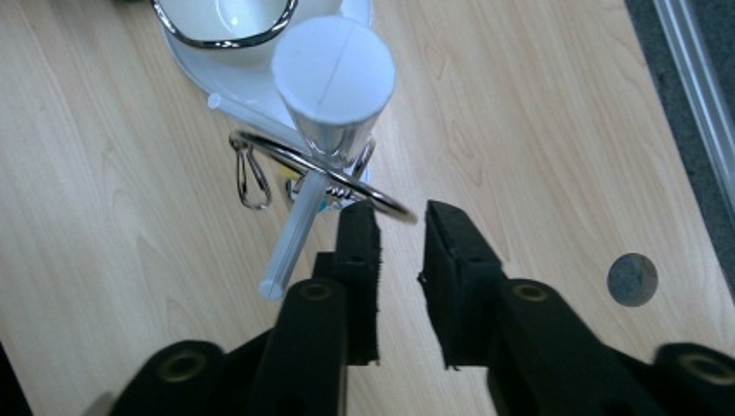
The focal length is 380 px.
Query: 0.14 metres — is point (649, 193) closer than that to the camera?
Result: no
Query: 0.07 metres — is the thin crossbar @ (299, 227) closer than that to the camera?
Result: no
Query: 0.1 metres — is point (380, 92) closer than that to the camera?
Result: yes
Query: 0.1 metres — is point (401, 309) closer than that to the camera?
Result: no
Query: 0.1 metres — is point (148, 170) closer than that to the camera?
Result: no
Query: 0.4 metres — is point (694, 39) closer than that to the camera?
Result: no
